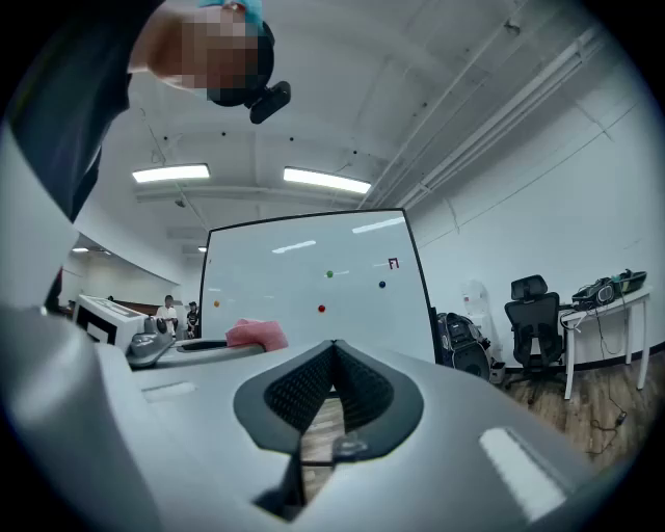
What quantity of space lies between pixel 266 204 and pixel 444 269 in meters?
3.76

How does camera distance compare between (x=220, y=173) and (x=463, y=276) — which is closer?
(x=463, y=276)

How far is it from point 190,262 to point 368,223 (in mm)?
6012

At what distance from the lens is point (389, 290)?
2.465 feet

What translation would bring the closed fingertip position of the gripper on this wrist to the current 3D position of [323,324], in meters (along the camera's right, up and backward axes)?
(-0.048, -0.235, -0.596)

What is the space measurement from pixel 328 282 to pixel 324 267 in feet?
0.25

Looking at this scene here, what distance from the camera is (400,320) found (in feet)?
2.32

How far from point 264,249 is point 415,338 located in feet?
2.97

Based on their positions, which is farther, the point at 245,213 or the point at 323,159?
the point at 245,213

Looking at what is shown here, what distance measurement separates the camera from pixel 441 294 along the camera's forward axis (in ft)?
7.52

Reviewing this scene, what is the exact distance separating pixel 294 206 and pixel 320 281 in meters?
3.16

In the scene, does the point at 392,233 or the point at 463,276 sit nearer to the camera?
the point at 392,233

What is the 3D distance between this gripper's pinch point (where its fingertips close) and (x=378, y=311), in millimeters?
677

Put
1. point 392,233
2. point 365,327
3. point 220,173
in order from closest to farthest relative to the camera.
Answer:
1. point 365,327
2. point 392,233
3. point 220,173

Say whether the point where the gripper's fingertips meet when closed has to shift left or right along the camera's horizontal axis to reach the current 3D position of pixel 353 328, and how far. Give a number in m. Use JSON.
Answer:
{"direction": "right", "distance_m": 0.092}

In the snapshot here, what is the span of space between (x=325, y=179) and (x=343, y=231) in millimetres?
1486

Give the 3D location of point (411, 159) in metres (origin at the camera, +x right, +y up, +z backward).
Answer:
(1.247, 1.692, -2.141)

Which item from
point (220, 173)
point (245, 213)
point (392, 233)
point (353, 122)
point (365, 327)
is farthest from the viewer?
point (245, 213)

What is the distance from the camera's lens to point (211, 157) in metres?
1.98

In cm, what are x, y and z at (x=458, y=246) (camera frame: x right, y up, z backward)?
(189.5, 25.0, -204.7)

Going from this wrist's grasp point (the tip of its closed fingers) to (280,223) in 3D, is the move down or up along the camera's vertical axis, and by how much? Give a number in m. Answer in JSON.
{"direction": "up", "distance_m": 0.277}

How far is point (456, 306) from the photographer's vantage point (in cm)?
200.6

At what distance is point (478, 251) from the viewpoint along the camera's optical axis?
5.721 feet

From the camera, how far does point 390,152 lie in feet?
7.90

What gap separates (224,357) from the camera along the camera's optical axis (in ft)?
0.34

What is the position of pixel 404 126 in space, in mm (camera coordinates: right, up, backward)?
(1110, 2198, -1919)

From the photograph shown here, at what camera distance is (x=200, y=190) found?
2.51 metres
